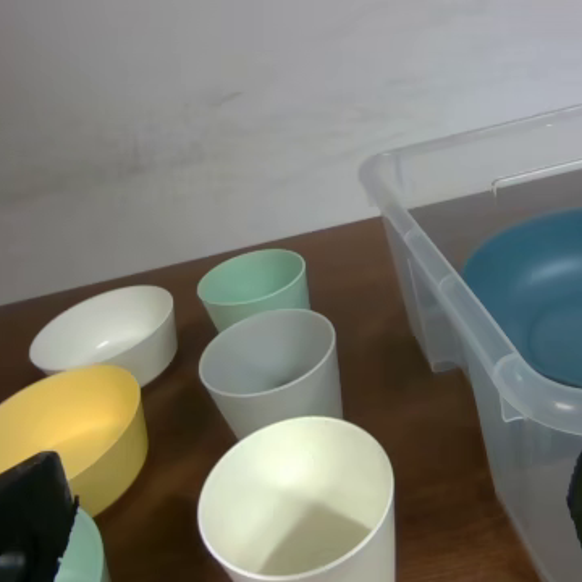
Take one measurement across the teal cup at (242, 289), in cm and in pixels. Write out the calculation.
True size ≈ 7.6 cm
Endpoints: (201, 300), (304, 273)
Size in pixels = √((304 − 201)² + (300 − 273)²) = 106 px
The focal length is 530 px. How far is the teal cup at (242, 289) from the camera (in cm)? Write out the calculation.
Depth = focal length × true size ÷ size in pixels = 530 × 7.6 ÷ 106 = 38.0 cm
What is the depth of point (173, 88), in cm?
54.2
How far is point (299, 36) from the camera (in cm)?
53.0
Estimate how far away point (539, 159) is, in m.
0.380
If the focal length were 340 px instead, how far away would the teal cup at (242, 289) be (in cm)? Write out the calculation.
Depth = focal length × true size ÷ size in pixels = 340 × 7.6 ÷ 106 = 24.4 cm
